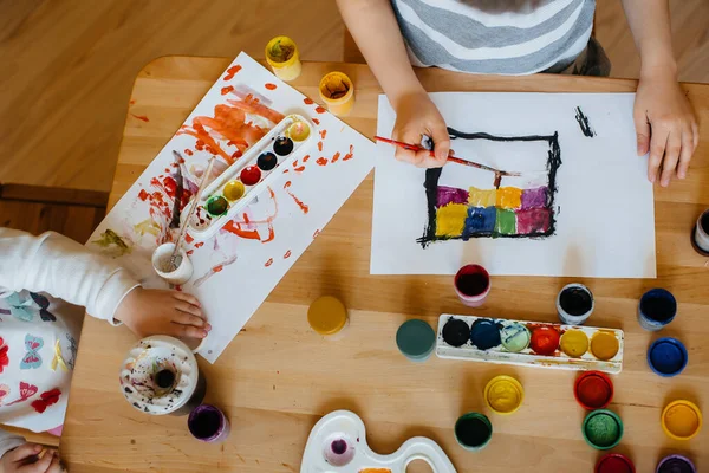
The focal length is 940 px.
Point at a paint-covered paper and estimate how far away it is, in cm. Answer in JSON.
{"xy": [260, 221], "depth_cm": 101.8}
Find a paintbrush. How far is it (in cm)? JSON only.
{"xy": [449, 157], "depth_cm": 100.4}
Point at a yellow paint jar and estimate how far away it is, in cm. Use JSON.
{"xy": [284, 58], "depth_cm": 105.5}
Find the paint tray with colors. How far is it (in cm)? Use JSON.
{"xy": [528, 344], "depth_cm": 93.2}
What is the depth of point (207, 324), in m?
0.982
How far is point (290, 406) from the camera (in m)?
0.949
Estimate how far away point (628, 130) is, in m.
0.998
